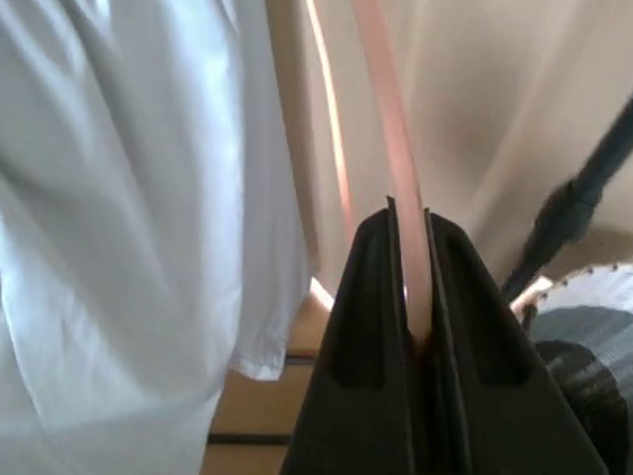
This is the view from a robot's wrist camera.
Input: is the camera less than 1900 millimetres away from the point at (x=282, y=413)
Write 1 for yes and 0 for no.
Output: 1
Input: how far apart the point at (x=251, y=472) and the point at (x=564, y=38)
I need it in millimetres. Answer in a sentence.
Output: I'd say 897 millimetres.
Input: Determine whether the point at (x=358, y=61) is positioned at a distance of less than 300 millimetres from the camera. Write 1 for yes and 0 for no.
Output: 0
